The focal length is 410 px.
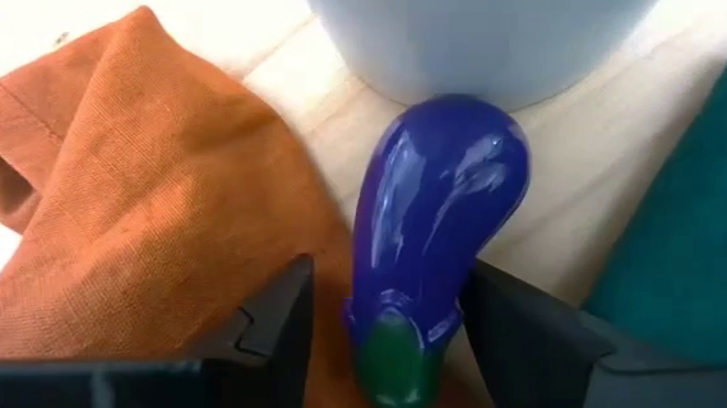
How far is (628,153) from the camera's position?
0.111 metres

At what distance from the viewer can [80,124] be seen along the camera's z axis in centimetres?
9.8

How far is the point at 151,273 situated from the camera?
8.5cm

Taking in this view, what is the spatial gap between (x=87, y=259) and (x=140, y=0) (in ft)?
0.372

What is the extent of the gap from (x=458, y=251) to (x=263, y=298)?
40mm

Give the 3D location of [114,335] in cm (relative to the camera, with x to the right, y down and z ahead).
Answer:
(-4.9, 2.6, 7.8)

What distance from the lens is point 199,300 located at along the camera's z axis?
0.089m

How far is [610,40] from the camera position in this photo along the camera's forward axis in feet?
0.319

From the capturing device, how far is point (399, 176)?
0.084m

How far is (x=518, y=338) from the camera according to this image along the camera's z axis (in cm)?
8.0

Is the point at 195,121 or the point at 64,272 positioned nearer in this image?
the point at 64,272

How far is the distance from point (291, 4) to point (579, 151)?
3.91 inches

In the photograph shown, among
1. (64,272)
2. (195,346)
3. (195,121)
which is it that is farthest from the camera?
(195,121)

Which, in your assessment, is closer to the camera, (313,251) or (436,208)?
(436,208)

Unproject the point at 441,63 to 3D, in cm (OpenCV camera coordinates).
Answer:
(1.6, -2.8, 8.4)

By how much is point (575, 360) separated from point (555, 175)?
62 millimetres

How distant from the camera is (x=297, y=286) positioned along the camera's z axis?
84 millimetres
